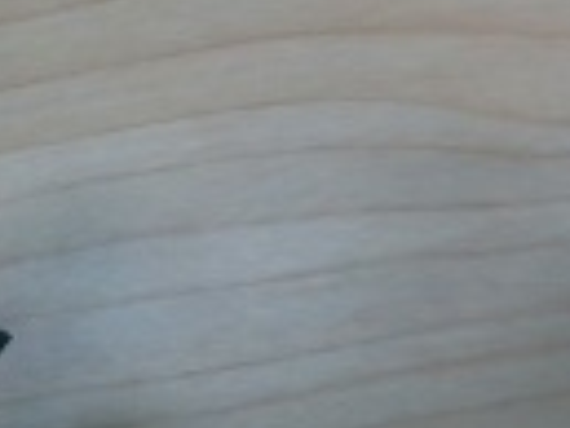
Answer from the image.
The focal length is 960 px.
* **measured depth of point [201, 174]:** 13.1 cm
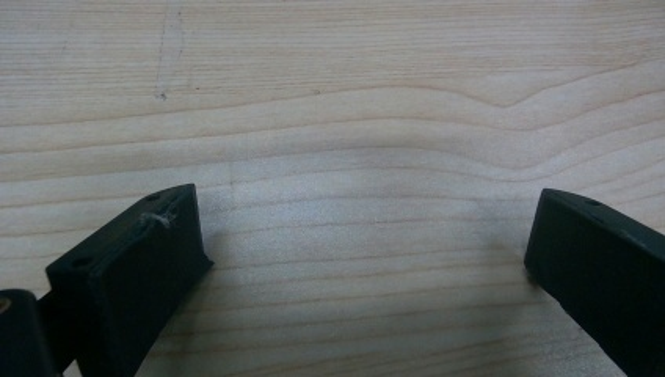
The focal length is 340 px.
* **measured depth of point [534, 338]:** 9.0 cm
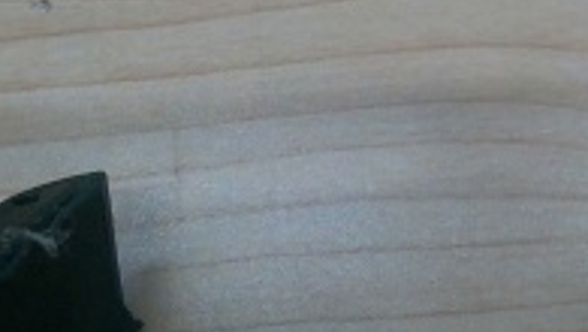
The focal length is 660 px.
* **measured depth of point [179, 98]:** 11.9 cm
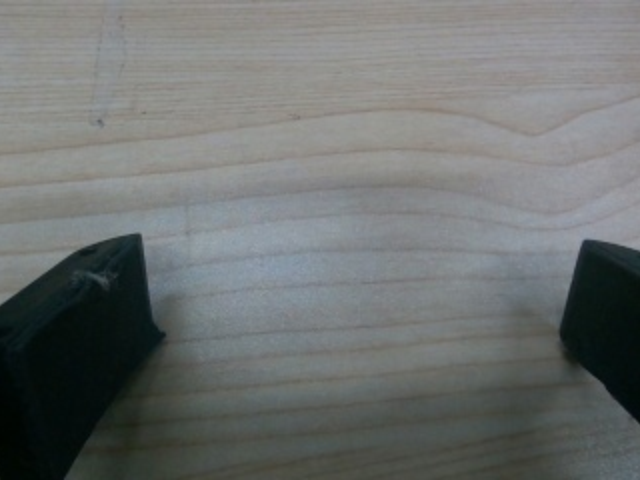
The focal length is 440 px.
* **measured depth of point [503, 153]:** 12.0 cm
